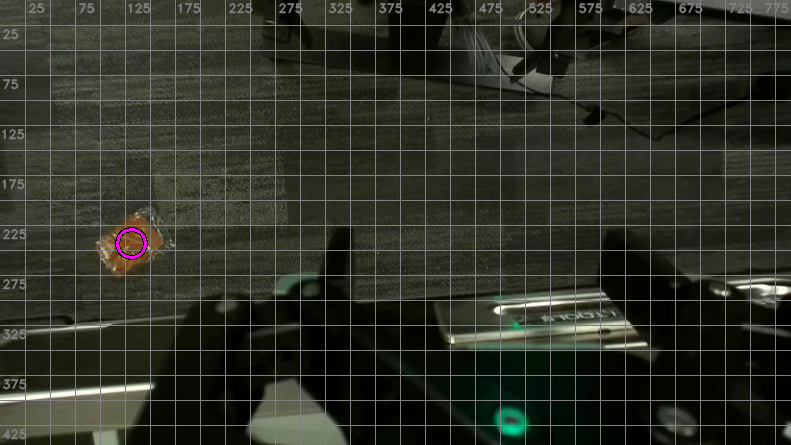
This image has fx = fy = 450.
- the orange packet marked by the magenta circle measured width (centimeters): 12
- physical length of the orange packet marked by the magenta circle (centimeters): 19
